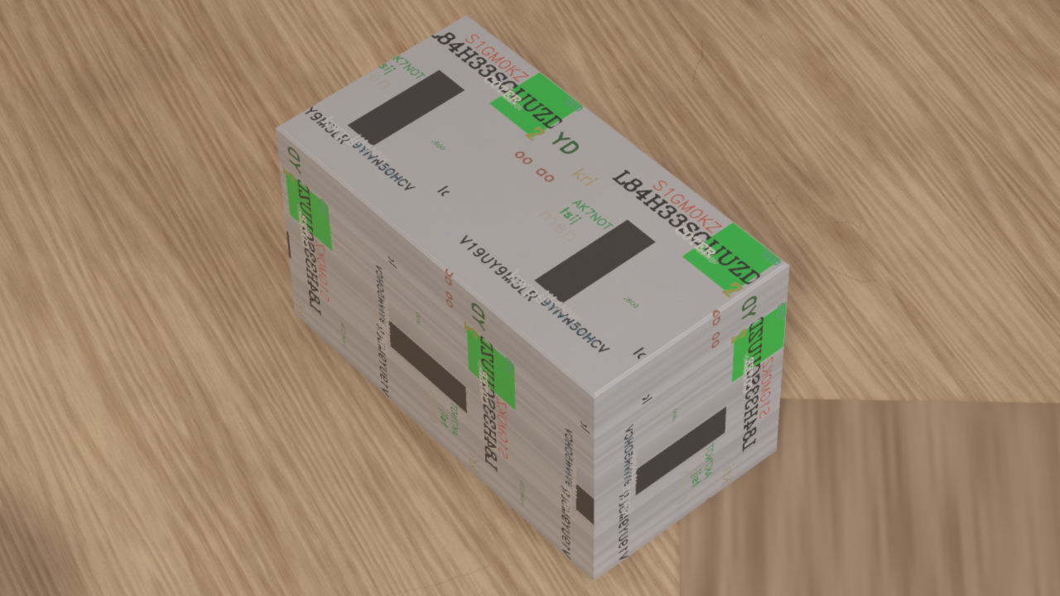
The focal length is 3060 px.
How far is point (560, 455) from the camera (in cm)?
77.3
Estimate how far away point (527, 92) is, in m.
0.814
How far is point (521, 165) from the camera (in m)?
0.795
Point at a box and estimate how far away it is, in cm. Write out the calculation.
Pixel: (534, 291)
Opposite edges: (327, 97), (746, 471)
Apparent size = √((746 - 327)² + (471 - 97)²) = 562 px
Physical size ≈ 15.0 cm
Depth = focal length · physical size / apparent size = 3060 · 15.0 / 562 = 81.7 cm
